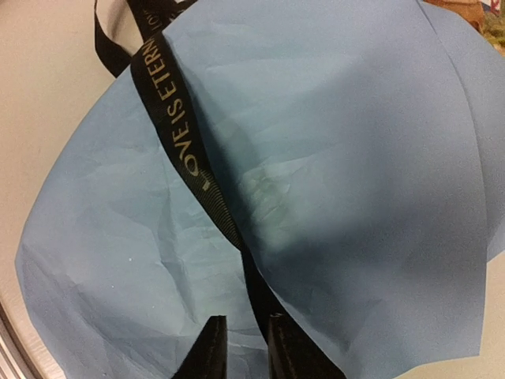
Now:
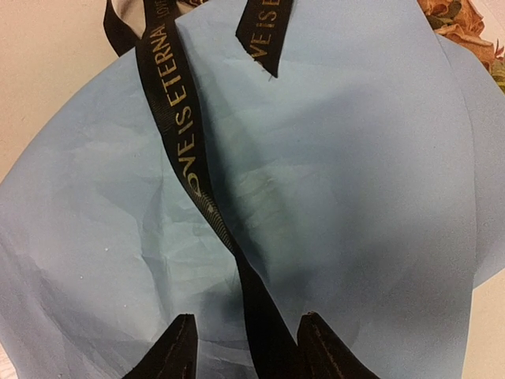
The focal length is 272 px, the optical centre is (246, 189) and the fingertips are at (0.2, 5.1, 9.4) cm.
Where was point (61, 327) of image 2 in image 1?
[100, 332]
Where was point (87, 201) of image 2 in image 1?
[106, 220]
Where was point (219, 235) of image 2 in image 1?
[226, 235]
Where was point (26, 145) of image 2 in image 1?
[45, 177]
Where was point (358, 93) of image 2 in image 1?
[341, 80]
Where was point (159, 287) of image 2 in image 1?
[180, 287]
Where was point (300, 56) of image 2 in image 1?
[279, 52]
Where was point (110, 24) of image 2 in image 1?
[102, 48]
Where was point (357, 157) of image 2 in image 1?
[346, 145]
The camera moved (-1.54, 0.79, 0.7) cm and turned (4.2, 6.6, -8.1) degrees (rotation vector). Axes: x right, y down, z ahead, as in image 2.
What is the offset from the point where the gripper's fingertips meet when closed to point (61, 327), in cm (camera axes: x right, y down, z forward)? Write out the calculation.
Match in image 1: (100, 332)
Lens distortion: too large to triangulate
Depth ≈ 9.8 cm
Right of the camera ≈ -9.0 cm
Down from the camera ≈ 6.6 cm
Offset = (right, down, depth) − fingertips = (-9.0, 6.6, 9.8) − (0.2, 5.1, 9.4) = (-9.2, 1.5, 0.4) cm
Between the fingers? no
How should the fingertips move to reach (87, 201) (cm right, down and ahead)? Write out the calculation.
Match in image 1: (106, 220)
Lens distortion: too large to triangulate
Depth ≈ 11.6 cm
Right of the camera ≈ -7.7 cm
Down from the camera ≈ 0.6 cm
Offset = (right, down, depth) − fingertips = (-7.7, 0.6, 11.6) − (0.2, 5.1, 9.4) = (-7.9, -4.5, 2.2) cm
Between the fingers? no
